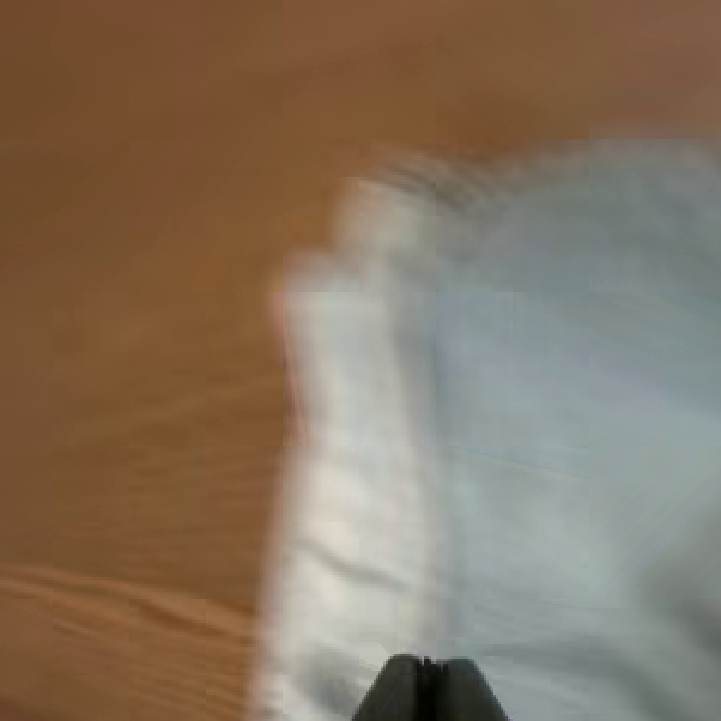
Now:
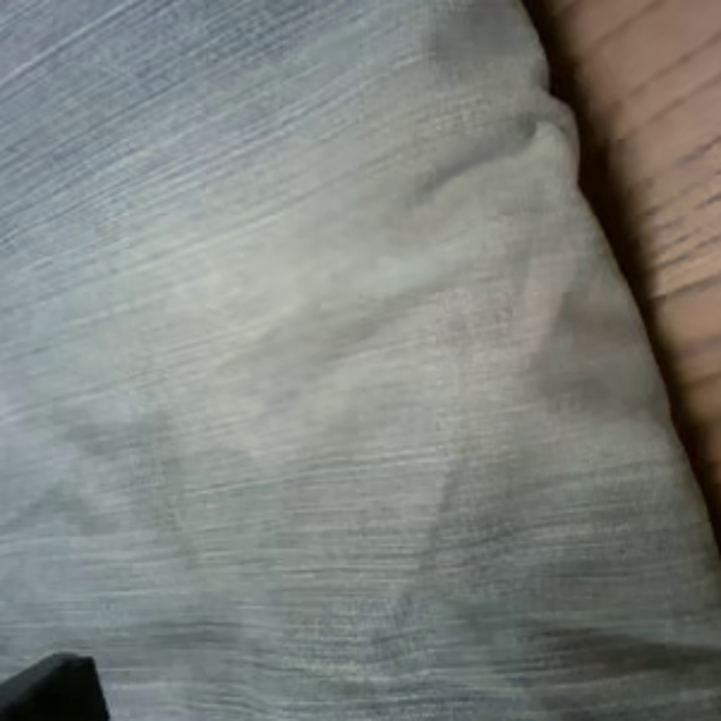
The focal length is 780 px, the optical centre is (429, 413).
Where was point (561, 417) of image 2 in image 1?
out of view
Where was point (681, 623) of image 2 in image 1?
out of view
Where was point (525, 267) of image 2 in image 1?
out of view
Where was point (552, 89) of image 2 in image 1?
out of view
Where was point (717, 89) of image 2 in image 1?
out of view
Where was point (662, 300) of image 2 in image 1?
out of view
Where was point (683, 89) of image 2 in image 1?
out of view
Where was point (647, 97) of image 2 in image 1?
out of view
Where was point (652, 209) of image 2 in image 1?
out of view
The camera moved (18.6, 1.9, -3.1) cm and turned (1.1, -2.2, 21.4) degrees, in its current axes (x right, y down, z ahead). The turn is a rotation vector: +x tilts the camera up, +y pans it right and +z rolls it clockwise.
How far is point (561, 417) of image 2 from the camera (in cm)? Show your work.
Same point in image 1: out of view, so can't triangulate
Estimated depth ≈ 14.8 cm
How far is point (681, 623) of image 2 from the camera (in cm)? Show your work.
Same point in image 1: out of view, so can't triangulate
Estimated depth ≈ 15.3 cm
